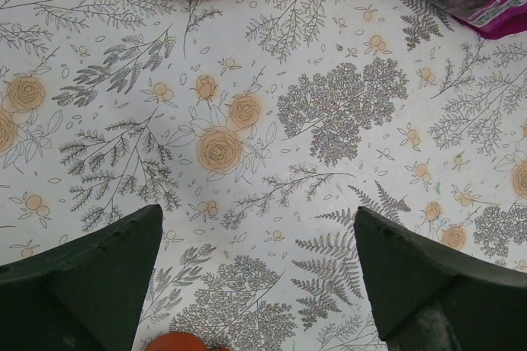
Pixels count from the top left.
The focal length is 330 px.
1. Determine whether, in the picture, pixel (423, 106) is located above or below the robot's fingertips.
In the picture, pixel (423, 106) is above the robot's fingertips.
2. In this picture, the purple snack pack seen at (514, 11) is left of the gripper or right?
I'd say right.
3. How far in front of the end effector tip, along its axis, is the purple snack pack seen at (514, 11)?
The purple snack pack seen at (514, 11): 8.1in.
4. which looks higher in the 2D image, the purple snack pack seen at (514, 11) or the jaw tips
The purple snack pack seen at (514, 11) is higher in the 2D image.
